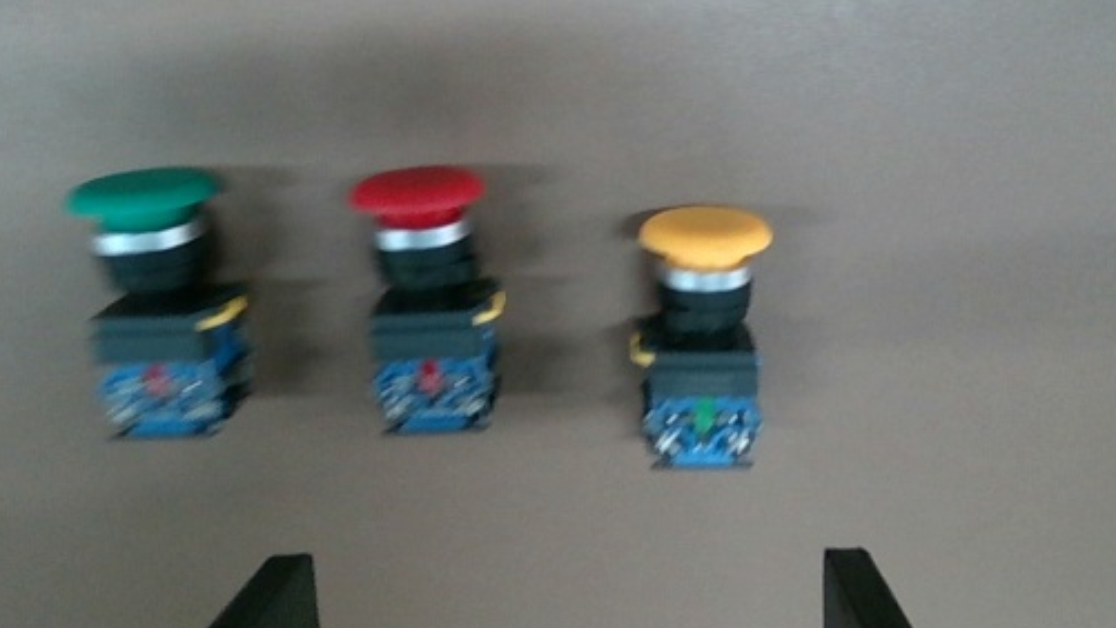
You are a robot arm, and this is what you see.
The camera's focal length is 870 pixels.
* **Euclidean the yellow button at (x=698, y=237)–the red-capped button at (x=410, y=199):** 8.4 cm
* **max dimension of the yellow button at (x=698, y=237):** 3.9 cm
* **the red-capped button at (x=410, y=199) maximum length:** 3.7 cm
